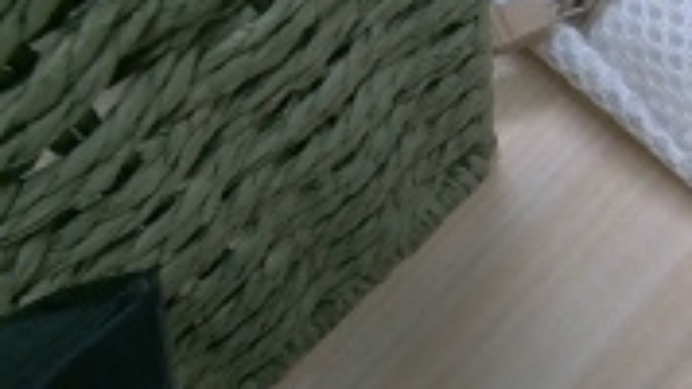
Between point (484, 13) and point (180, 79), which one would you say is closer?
point (180, 79)

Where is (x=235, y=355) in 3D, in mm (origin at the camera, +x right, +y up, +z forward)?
(-18, -28, 148)

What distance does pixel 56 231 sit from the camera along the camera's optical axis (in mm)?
95

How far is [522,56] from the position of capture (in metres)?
0.18

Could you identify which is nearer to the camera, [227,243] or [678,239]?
[227,243]

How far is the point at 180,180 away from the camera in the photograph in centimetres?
10.4

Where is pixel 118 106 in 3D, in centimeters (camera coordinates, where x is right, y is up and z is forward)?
(-2.2, 0.8, 9.2)

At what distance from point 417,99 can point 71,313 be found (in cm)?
7.1

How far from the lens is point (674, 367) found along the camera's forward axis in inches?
5.97

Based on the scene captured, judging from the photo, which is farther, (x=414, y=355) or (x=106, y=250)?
(x=414, y=355)

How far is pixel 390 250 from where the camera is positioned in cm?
16.4

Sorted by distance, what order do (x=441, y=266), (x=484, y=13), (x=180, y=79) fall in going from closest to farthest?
(x=180, y=79) → (x=484, y=13) → (x=441, y=266)

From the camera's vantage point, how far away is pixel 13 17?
0.07 m

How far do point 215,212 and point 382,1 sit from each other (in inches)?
1.37

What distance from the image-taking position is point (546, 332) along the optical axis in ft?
0.53

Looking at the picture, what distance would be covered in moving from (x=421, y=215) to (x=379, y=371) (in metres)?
0.03

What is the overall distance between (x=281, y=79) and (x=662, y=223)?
9.3 centimetres

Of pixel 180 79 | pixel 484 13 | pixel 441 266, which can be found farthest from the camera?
pixel 441 266

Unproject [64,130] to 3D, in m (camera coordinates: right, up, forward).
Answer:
(-0.026, 0.006, 0.088)

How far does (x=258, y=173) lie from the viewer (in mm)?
118

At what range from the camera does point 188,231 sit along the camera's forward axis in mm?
112

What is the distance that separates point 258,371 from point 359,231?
0.03m

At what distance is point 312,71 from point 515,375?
0.257 feet
